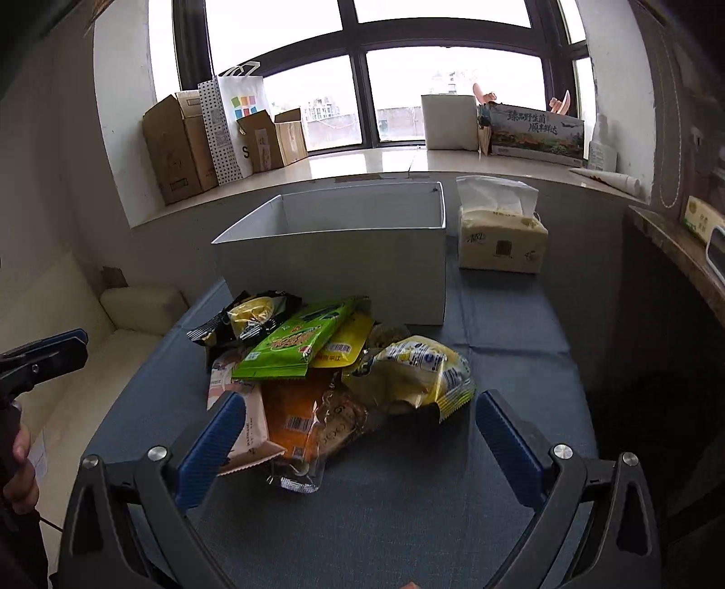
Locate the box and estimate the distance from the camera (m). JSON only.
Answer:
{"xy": [335, 263], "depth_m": 0.294}

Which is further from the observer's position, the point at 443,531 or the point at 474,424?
the point at 474,424

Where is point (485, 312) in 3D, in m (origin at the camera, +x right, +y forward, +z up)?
(0.159, 0.319, 0.001)

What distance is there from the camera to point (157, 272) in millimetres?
790

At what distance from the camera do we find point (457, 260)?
0.405 m

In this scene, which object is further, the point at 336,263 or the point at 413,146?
the point at 413,146

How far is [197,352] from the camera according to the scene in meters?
0.338

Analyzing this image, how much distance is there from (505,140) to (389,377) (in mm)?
739

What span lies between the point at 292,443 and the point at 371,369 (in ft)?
0.278

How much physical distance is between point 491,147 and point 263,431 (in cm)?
80.6

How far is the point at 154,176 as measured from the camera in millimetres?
743

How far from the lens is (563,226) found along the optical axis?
0.412m

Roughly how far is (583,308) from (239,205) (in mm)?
842

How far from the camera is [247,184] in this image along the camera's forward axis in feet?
2.144

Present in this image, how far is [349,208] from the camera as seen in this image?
45.3cm

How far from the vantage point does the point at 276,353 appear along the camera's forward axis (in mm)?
216

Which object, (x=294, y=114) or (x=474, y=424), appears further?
(x=294, y=114)

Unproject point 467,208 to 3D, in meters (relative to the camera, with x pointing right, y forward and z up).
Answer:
(0.169, 0.381, 0.162)
